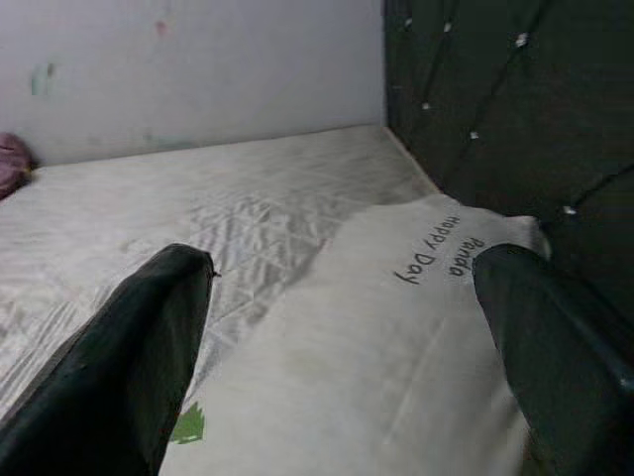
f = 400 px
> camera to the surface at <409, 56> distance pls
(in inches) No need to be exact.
40 in
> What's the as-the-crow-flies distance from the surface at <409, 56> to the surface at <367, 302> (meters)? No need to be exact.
0.83 m
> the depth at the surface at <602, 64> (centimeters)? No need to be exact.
42 cm
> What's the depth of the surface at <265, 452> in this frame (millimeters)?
311 mm
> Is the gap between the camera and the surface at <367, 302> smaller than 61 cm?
yes
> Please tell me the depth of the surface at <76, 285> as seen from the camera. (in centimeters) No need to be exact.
79 cm
